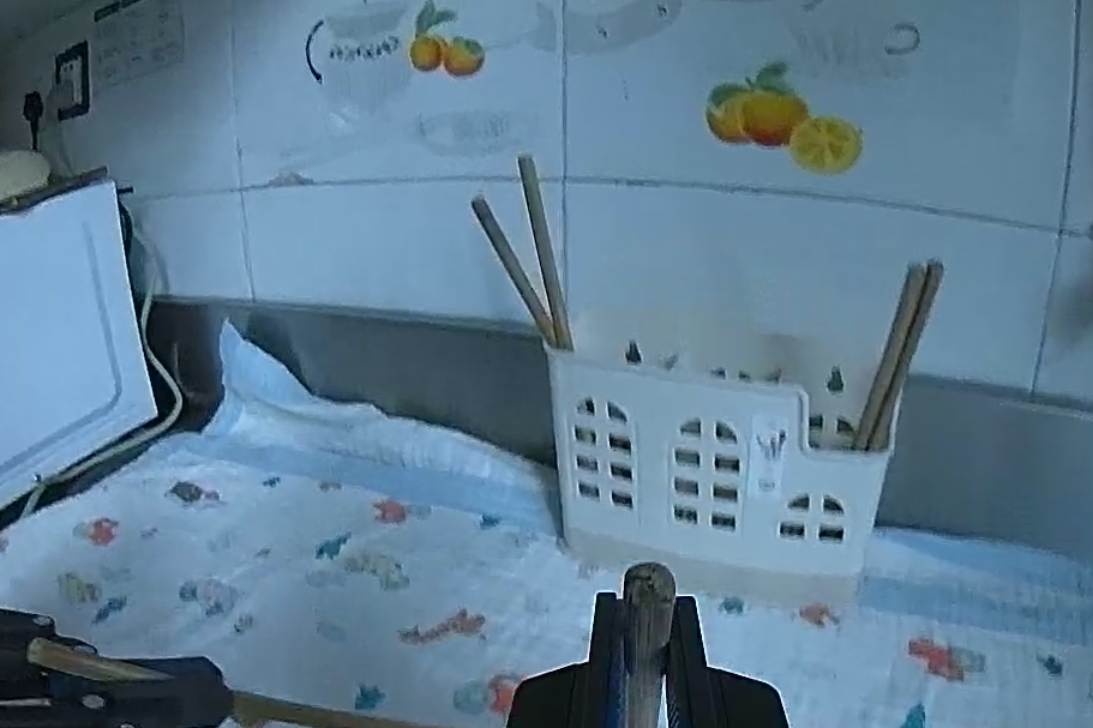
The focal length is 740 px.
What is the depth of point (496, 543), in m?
0.477
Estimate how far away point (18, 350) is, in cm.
46.5
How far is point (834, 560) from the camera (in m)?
0.409
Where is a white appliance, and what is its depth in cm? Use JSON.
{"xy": [13, 317], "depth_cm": 45.5}
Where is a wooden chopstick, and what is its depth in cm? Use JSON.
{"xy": [493, 230], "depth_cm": 36.6}
